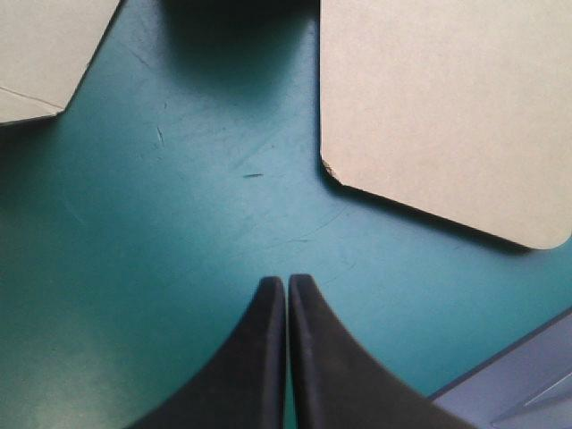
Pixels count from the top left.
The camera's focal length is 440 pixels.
<question>Camera-to-pixel 22,337 range?
(a) 19.7 cm
(b) 9.4 cm</question>
<answer>a</answer>
<question>camera to pixel 494,396 distance pls
(a) 12.6 cm
(b) 20.1 cm</question>
<answer>b</answer>
<question>How far does pixel 424,120 lie from the point of view of this shot?
(a) 50.5 cm
(b) 23.2 cm</question>
<answer>b</answer>
